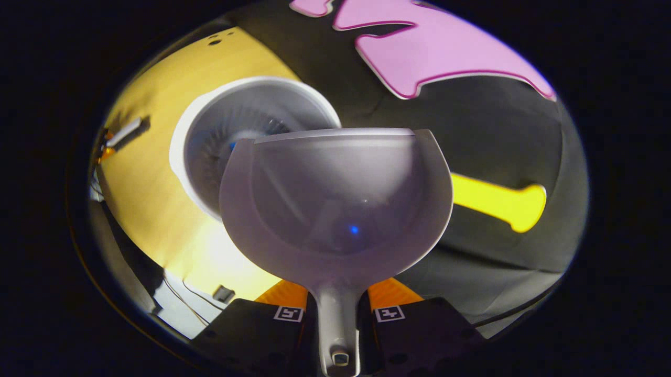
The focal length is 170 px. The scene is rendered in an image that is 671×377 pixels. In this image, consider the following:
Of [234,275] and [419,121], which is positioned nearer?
[419,121]

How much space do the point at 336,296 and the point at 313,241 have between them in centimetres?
7.1

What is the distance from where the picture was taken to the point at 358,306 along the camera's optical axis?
0.077 metres

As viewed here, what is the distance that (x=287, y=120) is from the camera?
0.862 ft

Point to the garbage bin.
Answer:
[209,141]

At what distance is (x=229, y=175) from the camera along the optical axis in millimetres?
132

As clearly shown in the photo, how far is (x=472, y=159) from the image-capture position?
21.5cm

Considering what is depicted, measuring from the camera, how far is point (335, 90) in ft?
1.121

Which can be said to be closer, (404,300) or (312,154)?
(404,300)

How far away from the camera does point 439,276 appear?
0.501m

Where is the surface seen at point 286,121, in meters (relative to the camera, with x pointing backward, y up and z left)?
(-0.264, 0.143, 0.088)

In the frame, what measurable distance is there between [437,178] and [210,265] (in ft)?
1.782

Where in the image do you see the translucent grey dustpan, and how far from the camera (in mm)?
[336, 199], 165 mm

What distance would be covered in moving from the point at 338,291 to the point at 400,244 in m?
0.073

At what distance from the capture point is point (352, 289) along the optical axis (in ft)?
0.311

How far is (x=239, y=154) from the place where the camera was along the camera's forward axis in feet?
0.481

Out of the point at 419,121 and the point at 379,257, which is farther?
the point at 419,121

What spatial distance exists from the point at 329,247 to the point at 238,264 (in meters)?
0.406

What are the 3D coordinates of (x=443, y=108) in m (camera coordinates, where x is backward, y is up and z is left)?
(-0.190, 0.149, -0.166)
